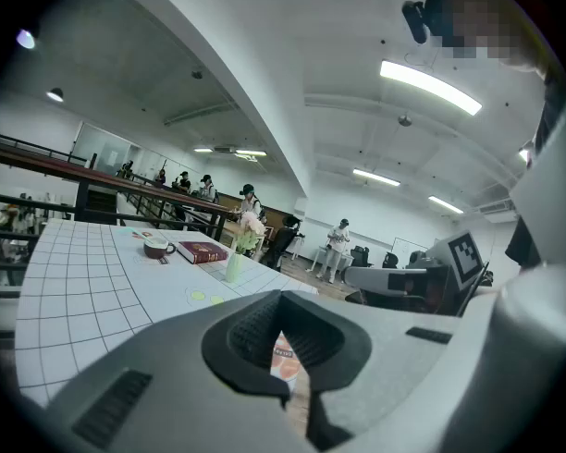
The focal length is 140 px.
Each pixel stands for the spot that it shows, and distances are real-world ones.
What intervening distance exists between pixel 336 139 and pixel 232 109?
2.584m

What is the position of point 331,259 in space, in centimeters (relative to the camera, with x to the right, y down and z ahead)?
(129.1, 87.6, 355.5)

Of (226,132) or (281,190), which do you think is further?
(281,190)

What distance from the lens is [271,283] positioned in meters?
0.656

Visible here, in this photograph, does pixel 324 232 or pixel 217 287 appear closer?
pixel 217 287

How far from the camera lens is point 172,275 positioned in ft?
1.329

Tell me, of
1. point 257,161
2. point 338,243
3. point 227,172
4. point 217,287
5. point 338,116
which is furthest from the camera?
point 227,172

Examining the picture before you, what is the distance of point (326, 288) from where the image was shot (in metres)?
2.812

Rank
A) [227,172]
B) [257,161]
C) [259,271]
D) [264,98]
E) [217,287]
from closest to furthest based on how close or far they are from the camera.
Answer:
[217,287] → [259,271] → [264,98] → [257,161] → [227,172]

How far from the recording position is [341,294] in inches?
107.88

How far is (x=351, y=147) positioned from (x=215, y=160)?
207.22 inches

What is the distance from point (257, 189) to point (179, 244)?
15.639ft

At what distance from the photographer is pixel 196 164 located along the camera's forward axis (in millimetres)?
5012

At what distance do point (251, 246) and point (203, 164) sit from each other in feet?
20.898

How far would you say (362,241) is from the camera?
13.897 feet

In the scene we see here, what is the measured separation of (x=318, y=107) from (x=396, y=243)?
4.326 metres

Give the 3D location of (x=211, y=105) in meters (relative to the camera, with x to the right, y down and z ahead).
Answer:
(-1.748, -2.958, 2.537)

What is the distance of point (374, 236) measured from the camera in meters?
4.157

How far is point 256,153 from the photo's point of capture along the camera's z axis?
397.1 cm

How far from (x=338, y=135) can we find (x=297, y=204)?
2537 millimetres

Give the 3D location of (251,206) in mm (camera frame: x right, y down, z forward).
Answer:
(-588, -367, 2516)

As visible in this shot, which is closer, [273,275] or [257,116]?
[273,275]

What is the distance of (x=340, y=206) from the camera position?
448.0 centimetres
